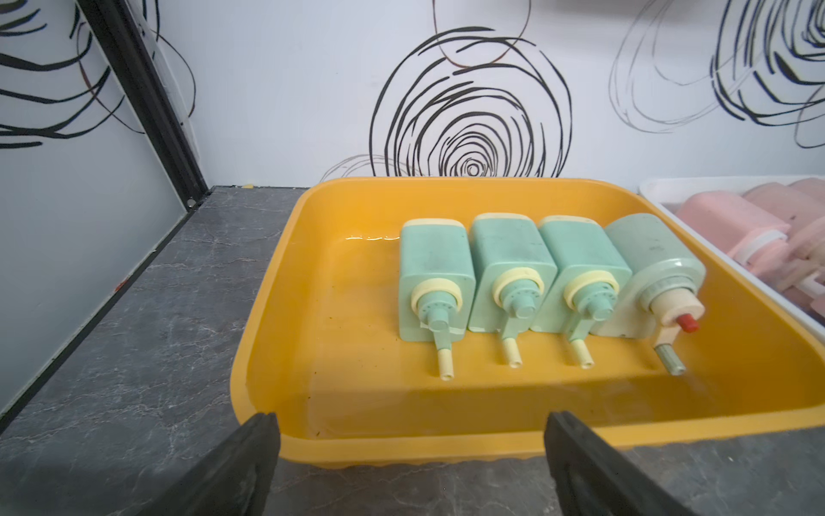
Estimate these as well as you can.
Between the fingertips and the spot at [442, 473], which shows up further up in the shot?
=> the fingertips
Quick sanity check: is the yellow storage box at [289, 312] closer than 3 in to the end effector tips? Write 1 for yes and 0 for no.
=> 0
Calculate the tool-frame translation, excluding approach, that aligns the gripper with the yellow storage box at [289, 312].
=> left: 3.6 in, down: 1.7 in
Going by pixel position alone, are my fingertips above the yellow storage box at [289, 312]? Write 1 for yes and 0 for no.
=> 0
